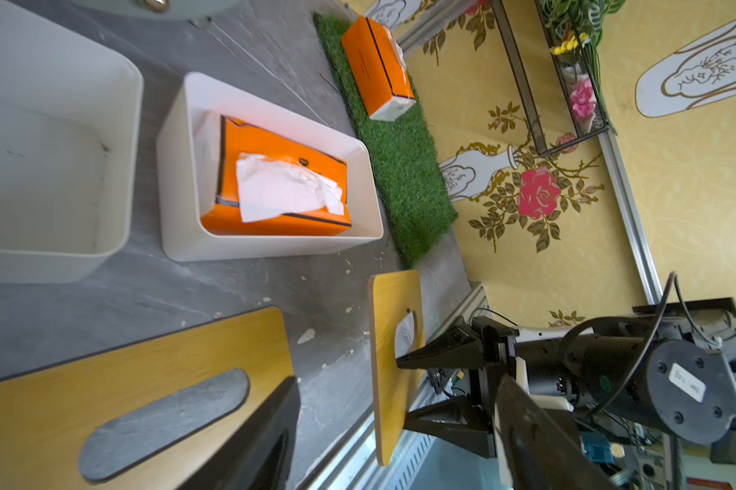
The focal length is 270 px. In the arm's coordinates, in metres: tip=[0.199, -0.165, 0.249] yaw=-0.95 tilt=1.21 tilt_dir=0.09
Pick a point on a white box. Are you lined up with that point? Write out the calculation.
White box: pixel (69, 84)
Going straight down, the gripper lands at: (163, 388)
Offset right in the picture ≈ -0.122 m
Offset up in the picture ≈ 0.178 m
Picture right, in the arm's axes = (cos(yaw), sin(yaw)) = (cos(-0.95), sin(-0.95)) = (0.582, -0.813)
Picture up, in the arm's axes = (-sin(yaw), cos(yaw)) = (0.813, 0.582)
Move = offset right · picture right + offset up · picture up = -0.122 · (0.582, -0.813) + 0.178 · (0.813, 0.582) = (0.074, 0.203) m
Goal = tip + move = (0.199, -0.165) + (0.074, 0.203) = (0.273, 0.038) m
Length of the move = √(0.074² + 0.203²) = 0.216 m
Lined up (within 0.02 m)? 0.216 ≥ 0.02, so no
